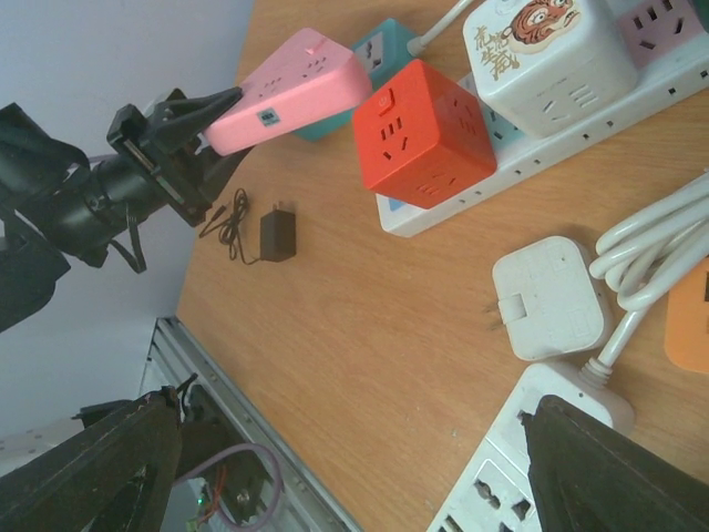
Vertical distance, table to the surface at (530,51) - 90mm
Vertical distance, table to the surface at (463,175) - 47mm
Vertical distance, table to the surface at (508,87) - 88mm
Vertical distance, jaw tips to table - 192mm
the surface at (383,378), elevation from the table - 0mm
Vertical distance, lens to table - 260mm
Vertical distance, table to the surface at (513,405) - 30mm
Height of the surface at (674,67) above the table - 31mm
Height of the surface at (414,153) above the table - 88mm
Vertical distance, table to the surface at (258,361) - 0mm
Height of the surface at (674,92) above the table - 15mm
